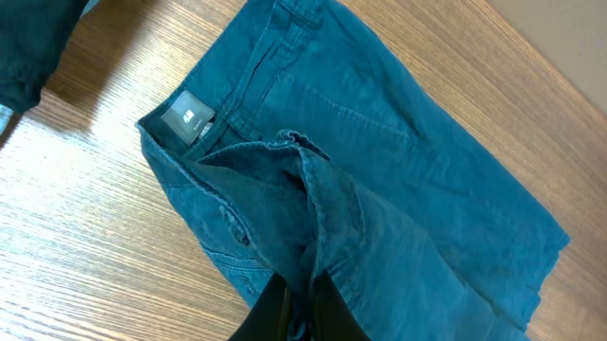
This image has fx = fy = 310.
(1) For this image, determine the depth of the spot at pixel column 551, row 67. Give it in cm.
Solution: It's about 43.2 cm away.
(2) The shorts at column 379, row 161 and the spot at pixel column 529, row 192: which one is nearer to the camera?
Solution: Looks like the shorts at column 379, row 161.
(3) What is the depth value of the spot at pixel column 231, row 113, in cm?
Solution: Close to 26.5 cm.
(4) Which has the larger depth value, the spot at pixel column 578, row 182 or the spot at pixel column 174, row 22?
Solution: The spot at pixel column 578, row 182 sits farther back.
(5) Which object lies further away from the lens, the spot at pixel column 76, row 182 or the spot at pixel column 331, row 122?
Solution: Farther: the spot at pixel column 331, row 122
